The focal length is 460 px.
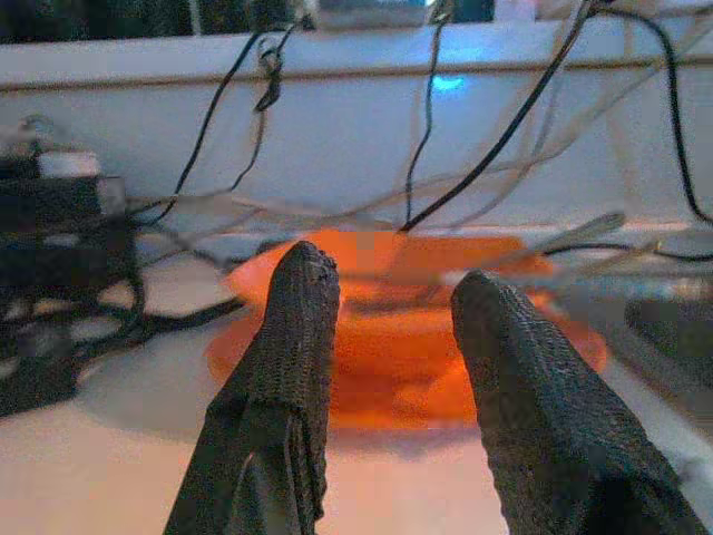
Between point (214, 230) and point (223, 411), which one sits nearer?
point (223, 411)

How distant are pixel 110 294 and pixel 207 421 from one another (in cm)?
38.1

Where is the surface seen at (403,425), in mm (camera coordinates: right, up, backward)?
(20, -71, -209)

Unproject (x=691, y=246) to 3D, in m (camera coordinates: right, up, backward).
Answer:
(0.356, 0.027, -0.481)

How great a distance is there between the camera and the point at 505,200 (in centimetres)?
49.0

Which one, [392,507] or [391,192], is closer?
[392,507]

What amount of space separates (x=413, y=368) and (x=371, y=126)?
29.6cm

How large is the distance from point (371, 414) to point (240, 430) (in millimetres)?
171

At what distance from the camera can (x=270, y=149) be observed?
475 mm

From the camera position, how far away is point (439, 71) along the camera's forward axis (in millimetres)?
445

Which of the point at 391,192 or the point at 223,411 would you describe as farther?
the point at 391,192

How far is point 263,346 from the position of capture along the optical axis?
0.234ft

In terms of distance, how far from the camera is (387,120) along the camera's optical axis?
461mm

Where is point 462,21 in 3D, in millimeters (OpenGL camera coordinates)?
(111, 269, -481)

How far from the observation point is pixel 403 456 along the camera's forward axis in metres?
0.207

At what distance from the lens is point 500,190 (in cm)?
48.5

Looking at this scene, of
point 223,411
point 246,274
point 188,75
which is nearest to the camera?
point 223,411

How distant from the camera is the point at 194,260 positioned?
1.598ft

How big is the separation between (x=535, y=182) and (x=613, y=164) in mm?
82

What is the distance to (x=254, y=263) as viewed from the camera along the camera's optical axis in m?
0.298

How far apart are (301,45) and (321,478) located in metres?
0.444

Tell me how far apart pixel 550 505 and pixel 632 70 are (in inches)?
19.75

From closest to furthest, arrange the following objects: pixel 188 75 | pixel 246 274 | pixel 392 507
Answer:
pixel 392 507, pixel 246 274, pixel 188 75
